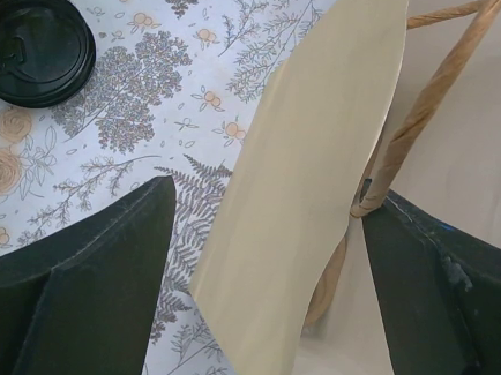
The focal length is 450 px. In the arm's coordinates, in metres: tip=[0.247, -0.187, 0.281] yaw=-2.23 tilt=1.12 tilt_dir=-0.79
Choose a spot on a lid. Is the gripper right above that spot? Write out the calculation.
Lid: pixel (28, 40)
Spot straight below the gripper: (189, 219)
Offset right in the picture ≈ -0.137 m
Offset up in the picture ≈ 0.136 m
Picture right, in the arm's axes = (cos(yaw), sin(yaw)) = (cos(-2.23), sin(-2.23)) = (-0.612, -0.790)
Picture up, in the arm's axes = (-sin(yaw), cos(yaw)) = (0.790, -0.612)
Move = offset right × picture right + offset up × picture up = -0.137 × (-0.612, -0.790) + 0.136 × (0.790, -0.612) = (0.191, 0.025) m
New position = tip + move = (0.247, -0.187) + (0.191, 0.025) = (0.438, -0.162) m
Length of the move = √(0.191² + 0.025²) = 0.193 m
Lined up (within 0.02 m)? 0.193 ≥ 0.02, so no
